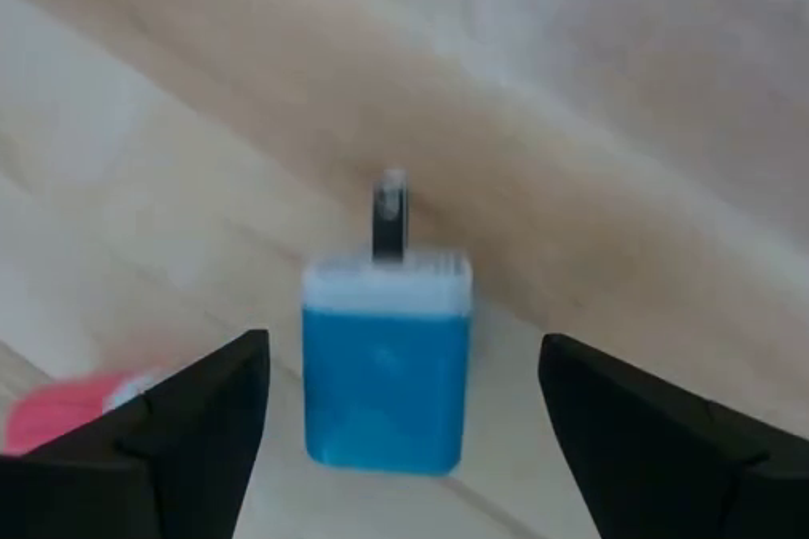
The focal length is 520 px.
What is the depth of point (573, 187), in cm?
11.7
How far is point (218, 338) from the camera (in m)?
0.142
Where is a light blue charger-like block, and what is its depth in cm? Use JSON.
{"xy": [387, 311], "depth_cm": 9.6}
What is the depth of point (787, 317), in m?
0.114
